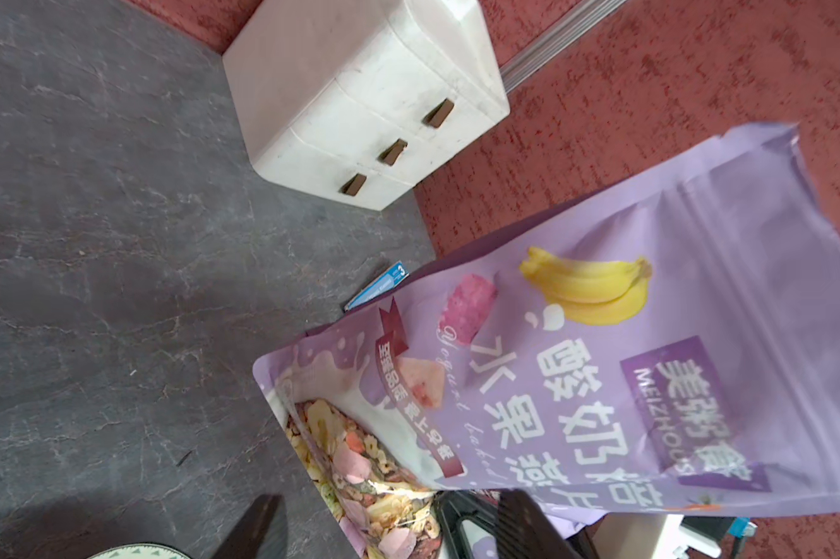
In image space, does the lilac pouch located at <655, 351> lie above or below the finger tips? above
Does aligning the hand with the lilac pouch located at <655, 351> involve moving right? yes
